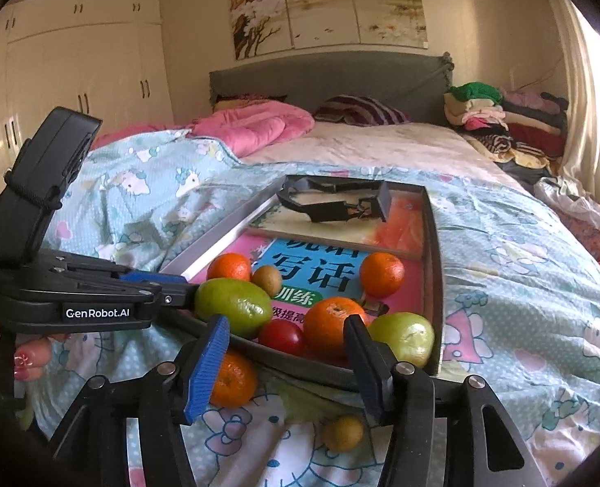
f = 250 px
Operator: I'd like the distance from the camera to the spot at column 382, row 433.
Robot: 11.1 cm
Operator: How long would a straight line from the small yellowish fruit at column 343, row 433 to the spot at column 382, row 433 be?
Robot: 2.6 cm
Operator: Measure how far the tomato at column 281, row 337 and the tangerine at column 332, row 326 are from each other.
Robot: 3.1 cm
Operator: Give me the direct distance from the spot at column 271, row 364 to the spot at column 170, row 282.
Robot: 8.7 cm
